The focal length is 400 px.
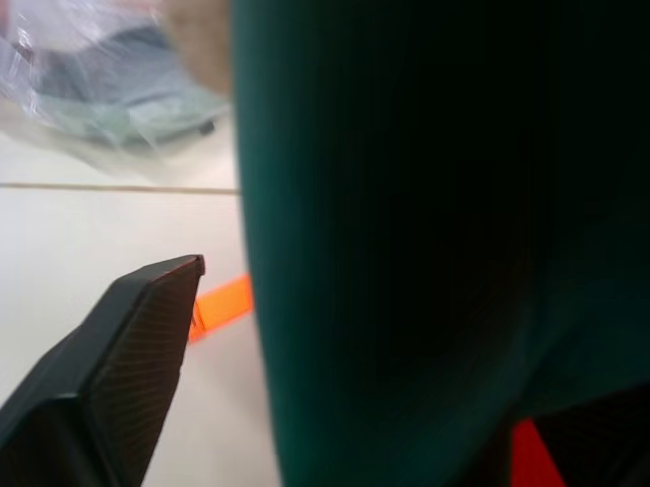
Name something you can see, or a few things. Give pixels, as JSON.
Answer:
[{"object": "teal fabric", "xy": [406, 253]}]

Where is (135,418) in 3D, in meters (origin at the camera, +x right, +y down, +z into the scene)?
(-0.029, 0.028, 0.062)

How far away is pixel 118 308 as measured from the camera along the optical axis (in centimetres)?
6.7

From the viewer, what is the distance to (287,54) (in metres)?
0.063

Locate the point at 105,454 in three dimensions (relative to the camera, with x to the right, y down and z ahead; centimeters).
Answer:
(-3.1, 3.0, 5.6)

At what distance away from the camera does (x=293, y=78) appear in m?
0.063

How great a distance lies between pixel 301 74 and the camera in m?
0.061

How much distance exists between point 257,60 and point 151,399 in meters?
0.061

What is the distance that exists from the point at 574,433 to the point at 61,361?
8.2 centimetres

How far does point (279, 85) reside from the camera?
0.215 feet

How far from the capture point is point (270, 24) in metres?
0.066

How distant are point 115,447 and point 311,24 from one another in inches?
2.67

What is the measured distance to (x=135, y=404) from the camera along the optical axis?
62 mm

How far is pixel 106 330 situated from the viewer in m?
0.062
